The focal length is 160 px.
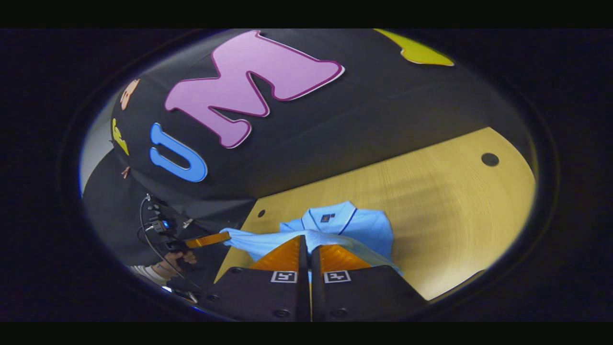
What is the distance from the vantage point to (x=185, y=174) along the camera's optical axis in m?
0.53

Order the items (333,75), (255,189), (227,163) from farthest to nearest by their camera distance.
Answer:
(255,189) > (227,163) > (333,75)

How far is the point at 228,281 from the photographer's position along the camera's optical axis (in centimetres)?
5.4

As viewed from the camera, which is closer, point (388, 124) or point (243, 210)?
point (388, 124)

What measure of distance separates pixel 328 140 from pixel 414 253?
39.4 centimetres

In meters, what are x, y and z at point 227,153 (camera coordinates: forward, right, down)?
(0.469, -0.275, -0.089)

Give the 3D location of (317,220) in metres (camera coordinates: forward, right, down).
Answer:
(0.462, 0.033, 0.157)

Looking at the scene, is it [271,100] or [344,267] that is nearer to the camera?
[344,267]

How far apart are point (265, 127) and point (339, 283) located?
0.42 meters

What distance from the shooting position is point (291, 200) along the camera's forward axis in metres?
0.66

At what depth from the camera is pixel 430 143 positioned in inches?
14.77

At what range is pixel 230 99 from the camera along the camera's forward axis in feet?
1.01

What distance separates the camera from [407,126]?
0.35 metres

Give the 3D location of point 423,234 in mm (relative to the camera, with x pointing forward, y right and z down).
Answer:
(225, 239, 135)

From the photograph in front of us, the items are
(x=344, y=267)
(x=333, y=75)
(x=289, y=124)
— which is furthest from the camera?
(x=289, y=124)

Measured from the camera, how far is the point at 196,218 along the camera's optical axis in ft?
2.44

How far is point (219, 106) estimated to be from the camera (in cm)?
31.7

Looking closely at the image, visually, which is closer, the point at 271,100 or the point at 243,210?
the point at 271,100

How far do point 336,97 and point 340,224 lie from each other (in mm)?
362

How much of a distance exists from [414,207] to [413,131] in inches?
9.86

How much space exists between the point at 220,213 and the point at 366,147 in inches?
34.34

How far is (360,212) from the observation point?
1.231 feet

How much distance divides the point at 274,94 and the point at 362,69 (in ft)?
0.70
